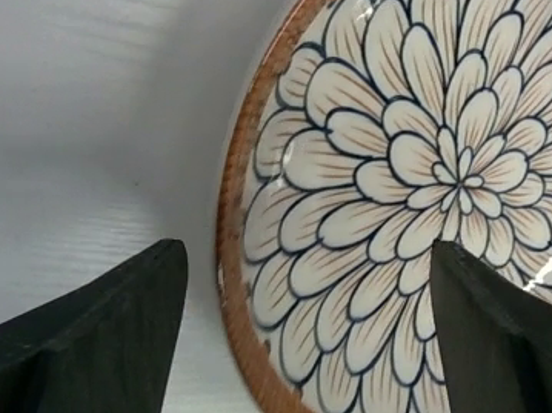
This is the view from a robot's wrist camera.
- What distance is the spot at (271, 80) from the camera at? [m]
- Roughly 0.166 m from the viewpoint.
- Estimate the distance from the camera to the spot at (466, 254). [m]
- Close to 0.128 m.
- Let me check the distance from the spot at (466, 254) to the spot at (443, 131). [m]
- Approximately 0.089 m.
- Camera distance of the spot at (443, 131)? [m]
- 0.207 m from the camera.
- What distance is the spot at (535, 171) from the camera at? [m]
- Depth: 0.232 m.
- What is the distance between the camera and the spot at (206, 304)? [m]
- Roughly 0.210 m.
- What distance separates the spot at (16, 95) from the camera? [m]
- Around 0.168 m.
